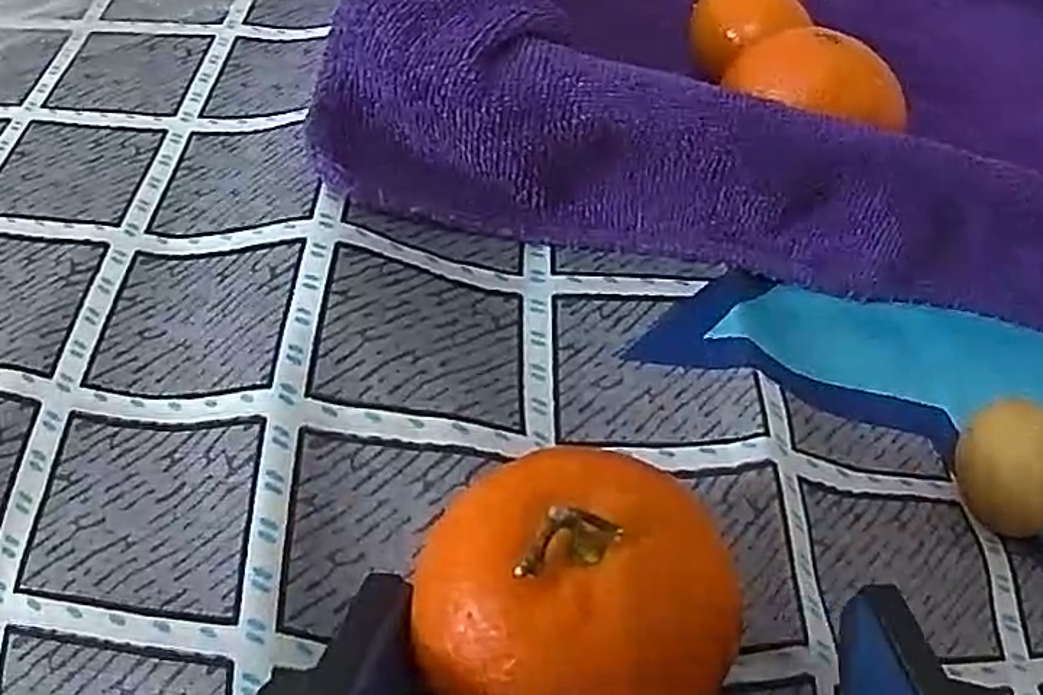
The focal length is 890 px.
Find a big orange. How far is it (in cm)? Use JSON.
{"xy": [577, 594], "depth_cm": 9.9}
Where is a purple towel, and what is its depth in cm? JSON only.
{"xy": [504, 77], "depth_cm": 15.0}
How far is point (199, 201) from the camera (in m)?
0.164
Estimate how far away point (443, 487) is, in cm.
13.3
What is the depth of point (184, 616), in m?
0.109
